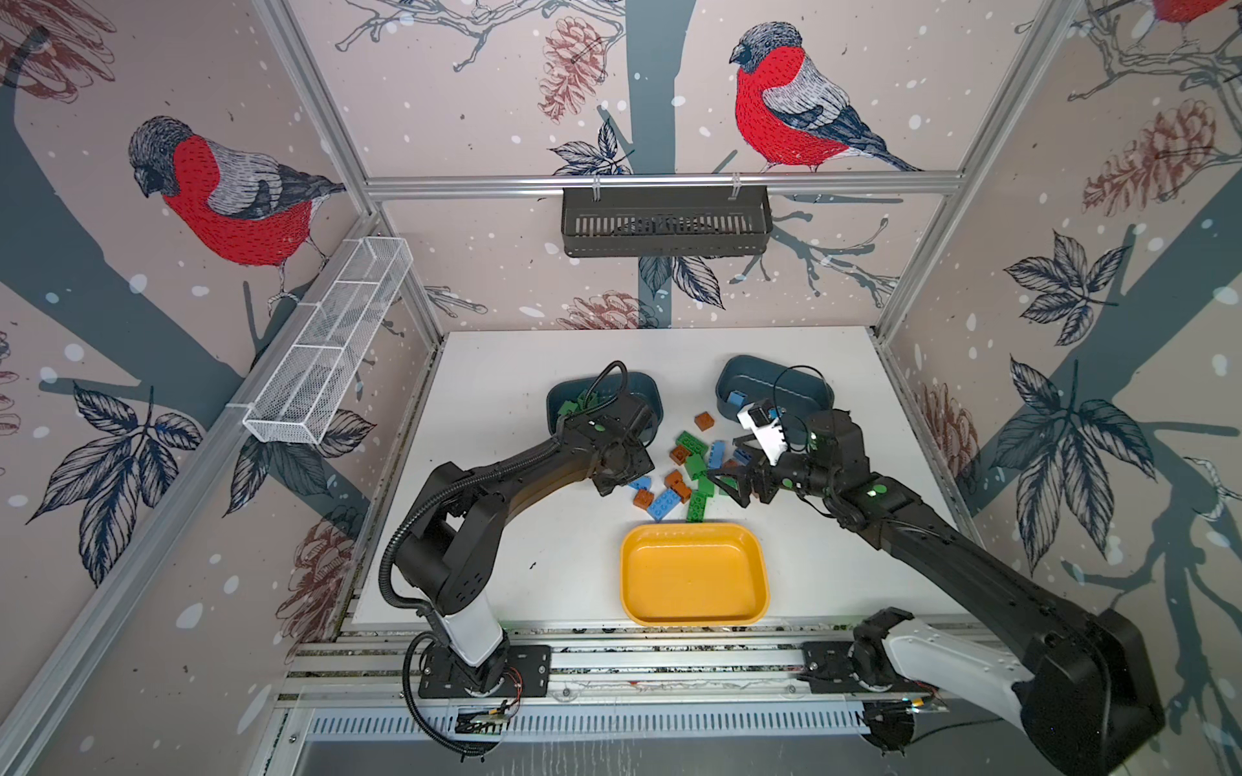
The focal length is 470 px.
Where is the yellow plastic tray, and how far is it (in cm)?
(674, 574), 84.5 cm
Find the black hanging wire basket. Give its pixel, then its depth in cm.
(632, 222), 110.0 cm
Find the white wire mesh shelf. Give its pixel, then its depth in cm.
(304, 390), 73.1 cm
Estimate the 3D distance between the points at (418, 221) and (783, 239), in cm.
83.3
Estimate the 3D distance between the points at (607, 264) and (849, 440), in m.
0.735
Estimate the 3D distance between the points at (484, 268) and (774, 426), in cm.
79.9
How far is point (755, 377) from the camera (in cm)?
114.2
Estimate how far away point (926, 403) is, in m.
1.110
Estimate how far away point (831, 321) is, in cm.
127.8
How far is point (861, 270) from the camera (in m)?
1.164
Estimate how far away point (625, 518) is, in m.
0.921
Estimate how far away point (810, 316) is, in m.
1.261
